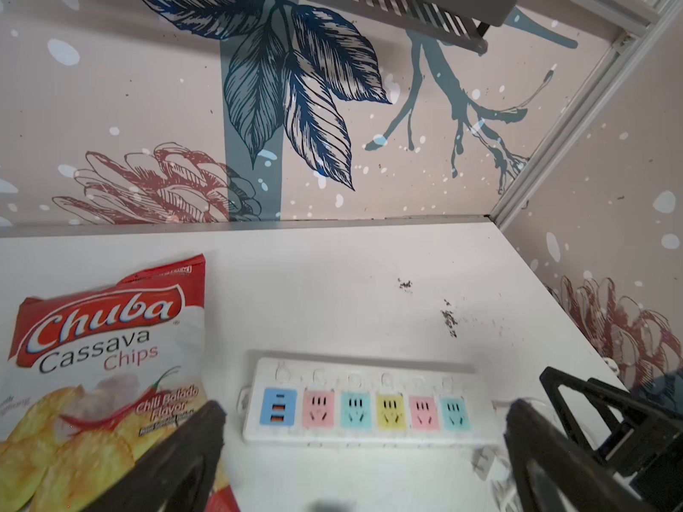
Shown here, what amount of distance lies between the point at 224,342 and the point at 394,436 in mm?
227

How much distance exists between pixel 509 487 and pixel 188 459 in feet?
1.259

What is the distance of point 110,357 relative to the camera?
286mm

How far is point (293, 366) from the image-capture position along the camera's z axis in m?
0.340

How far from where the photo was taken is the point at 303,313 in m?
0.422

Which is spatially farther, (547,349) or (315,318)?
(547,349)

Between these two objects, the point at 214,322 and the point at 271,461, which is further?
the point at 214,322

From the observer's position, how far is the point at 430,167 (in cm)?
58.1

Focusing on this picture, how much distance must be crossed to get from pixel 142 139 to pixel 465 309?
549mm

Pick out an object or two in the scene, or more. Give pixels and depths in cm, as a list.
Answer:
- strip (363, 408): 32.9 cm
- chips bag (101, 368): 28.0 cm

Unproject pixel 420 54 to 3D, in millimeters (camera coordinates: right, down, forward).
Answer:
(120, -284, 419)

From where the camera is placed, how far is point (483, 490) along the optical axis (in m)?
0.328

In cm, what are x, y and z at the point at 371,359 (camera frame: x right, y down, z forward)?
(4.3, 13.3, 40.0)

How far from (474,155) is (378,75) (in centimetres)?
28.5

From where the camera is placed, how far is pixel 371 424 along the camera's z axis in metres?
0.319

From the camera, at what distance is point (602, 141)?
0.517 m

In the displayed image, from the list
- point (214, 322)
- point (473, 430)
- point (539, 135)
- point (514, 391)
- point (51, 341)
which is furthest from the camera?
point (539, 135)

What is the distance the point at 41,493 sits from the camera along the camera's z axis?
23.5cm
